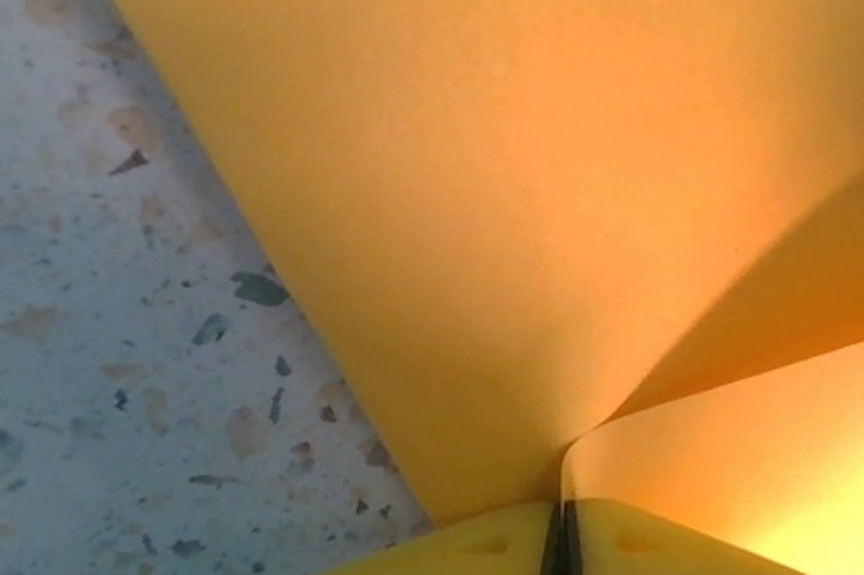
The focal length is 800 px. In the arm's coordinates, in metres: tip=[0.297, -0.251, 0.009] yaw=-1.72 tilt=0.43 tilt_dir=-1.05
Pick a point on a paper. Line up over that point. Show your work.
Paper: at (624, 88)
Going straight down, the gripper lands at: (560, 537)
Offset right in the picture ≈ 0.006 m
Offset up in the picture ≈ 0.052 m
Picture right, in the arm's axes = (cos(yaw), sin(yaw)) = (cos(-1.72), sin(-1.72)) = (-0.149, -0.989)
Picture up, in the arm's axes = (-sin(yaw), cos(yaw)) = (0.989, -0.149)
Move = offset right × picture right + offset up × picture up = 0.006 × (-0.149, -0.989) + 0.052 × (0.989, -0.149) = (0.051, -0.014) m
New position = tip + move = (0.297, -0.251) + (0.051, -0.014) = (0.348, -0.265) m
Distance to move = √(0.051² + (-0.014)²) = 0.053 m
Lined up already (within 0.02 m)? 0.053 ≥ 0.02, so no
